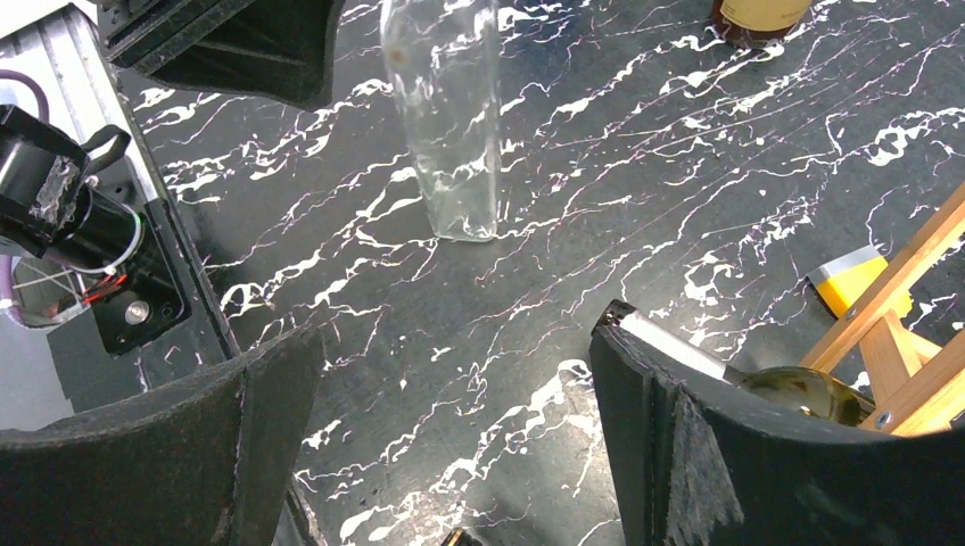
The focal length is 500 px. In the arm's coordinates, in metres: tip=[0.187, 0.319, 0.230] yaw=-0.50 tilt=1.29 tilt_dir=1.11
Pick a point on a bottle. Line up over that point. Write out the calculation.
Bottle: at (752, 22)
Going straight down, the gripper lands at: (505, 424)
Gap right in the picture ~ 0.221 m
Gap up in the picture ~ 0.315 m
Picture right, in the arm's axes = (cos(yaw), sin(yaw)) = (cos(-0.50), sin(-0.50)) = (0.878, -0.479)
Picture up, in the arm's axes = (-sin(yaw), cos(yaw)) = (0.479, 0.878)
Move = gap right * picture right + gap up * picture up = 0.221 * (0.878, -0.479) + 0.315 * (0.479, 0.878) = (0.345, 0.171) m
Target = tip + move = (0.187, 0.319) + (0.345, 0.171) = (0.532, 0.490) m
Length of the move = sqrt(0.345**2 + 0.171**2) = 0.385 m
Lined up to begin with (within 0.02 m)? 0.385 >= 0.02, so no
